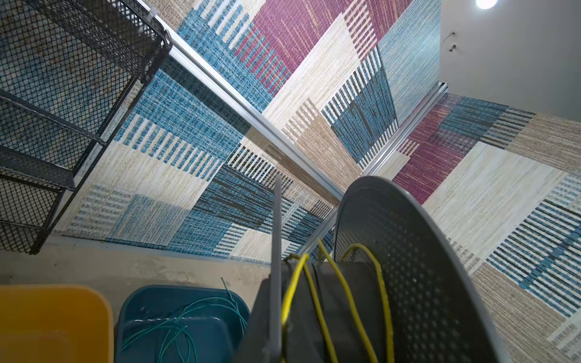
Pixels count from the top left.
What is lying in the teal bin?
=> A thin green cord is lying in the teal bin.
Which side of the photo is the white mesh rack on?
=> Left, but it's black, not white.
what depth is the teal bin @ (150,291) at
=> 334 mm.
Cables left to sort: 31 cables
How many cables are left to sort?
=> There are 31 cables left to sort.
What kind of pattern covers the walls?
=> The walls are covered in a patchwork of colored rectangles and stripes.
